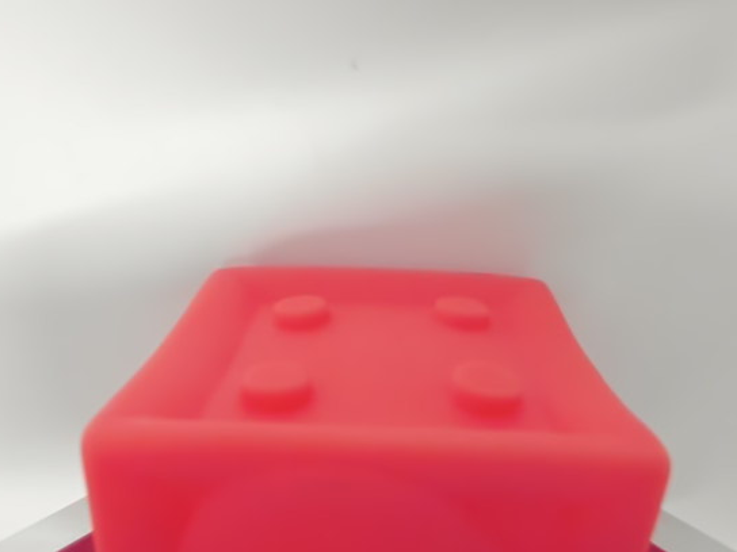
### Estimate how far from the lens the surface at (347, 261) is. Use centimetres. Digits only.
11.4

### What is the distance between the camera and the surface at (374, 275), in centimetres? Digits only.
10.4

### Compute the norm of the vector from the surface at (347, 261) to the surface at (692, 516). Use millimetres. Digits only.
81

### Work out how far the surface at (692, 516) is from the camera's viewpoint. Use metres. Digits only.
0.128

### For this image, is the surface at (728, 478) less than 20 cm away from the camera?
yep

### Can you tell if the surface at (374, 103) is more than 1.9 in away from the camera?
yep

